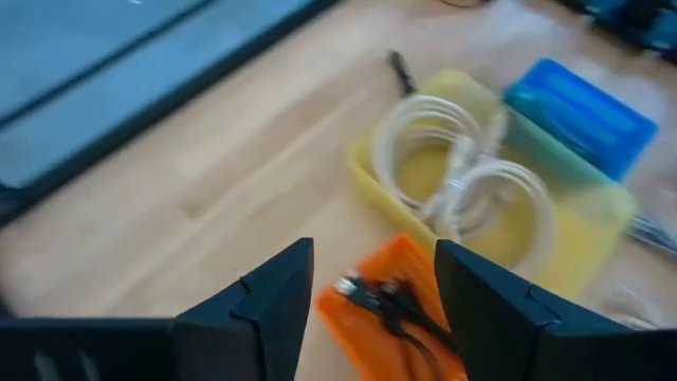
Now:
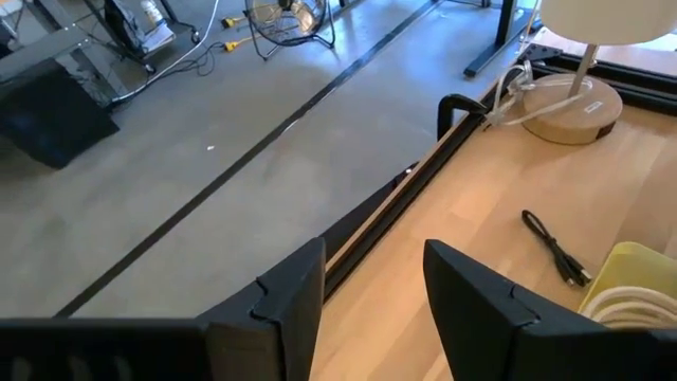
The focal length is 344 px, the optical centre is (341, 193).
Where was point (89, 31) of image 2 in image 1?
out of view
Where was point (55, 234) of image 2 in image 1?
out of view
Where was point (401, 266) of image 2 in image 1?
[269, 83]
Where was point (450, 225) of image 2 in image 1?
[324, 56]
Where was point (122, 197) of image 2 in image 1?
[20, 41]
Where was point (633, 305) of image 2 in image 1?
[439, 116]
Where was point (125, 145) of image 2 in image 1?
out of view
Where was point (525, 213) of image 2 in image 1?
[393, 53]
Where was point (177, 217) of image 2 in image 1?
[90, 73]
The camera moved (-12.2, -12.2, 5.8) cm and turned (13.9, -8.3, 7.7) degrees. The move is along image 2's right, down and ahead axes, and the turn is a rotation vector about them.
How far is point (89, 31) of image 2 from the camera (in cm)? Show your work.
In image 1: out of view, so can't triangulate
Estimated depth: about 285.6 cm
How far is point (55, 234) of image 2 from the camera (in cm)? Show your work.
In image 1: out of view, so can't triangulate
Estimated depth: about 181.9 cm
